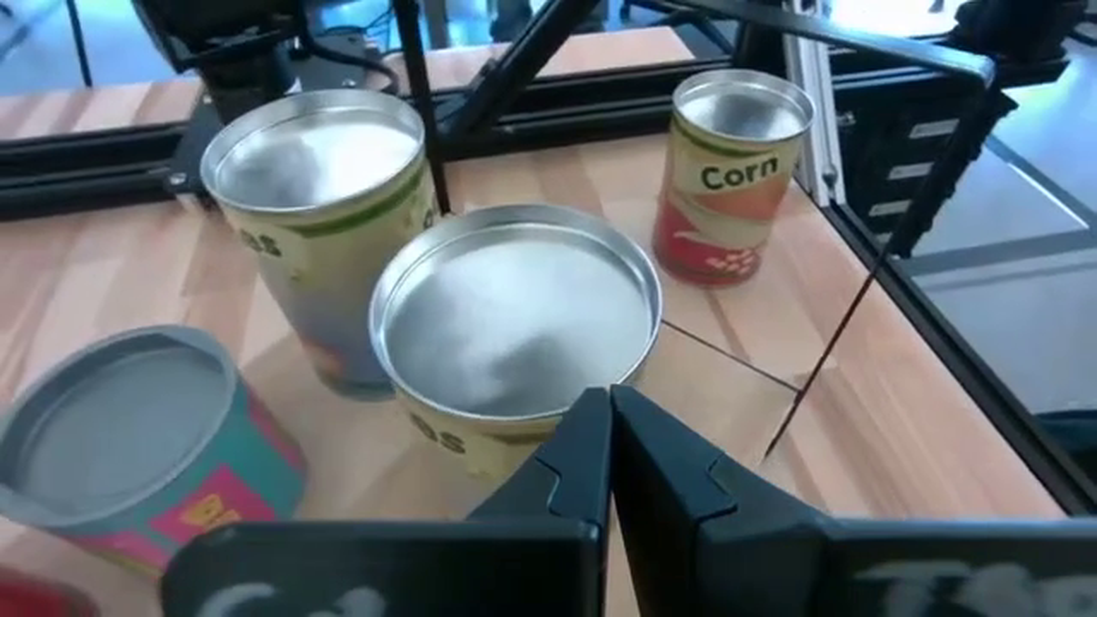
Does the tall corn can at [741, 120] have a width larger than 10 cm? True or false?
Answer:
false
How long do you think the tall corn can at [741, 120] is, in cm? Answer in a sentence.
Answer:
At its longest, the tall corn can at [741, 120] measures roughly 10.4 cm.
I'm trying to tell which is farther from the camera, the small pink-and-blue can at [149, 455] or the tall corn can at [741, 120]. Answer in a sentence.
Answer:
Of the small pink-and-blue can at [149, 455] and the tall corn can at [741, 120], the one with the larger depth is the tall corn can.
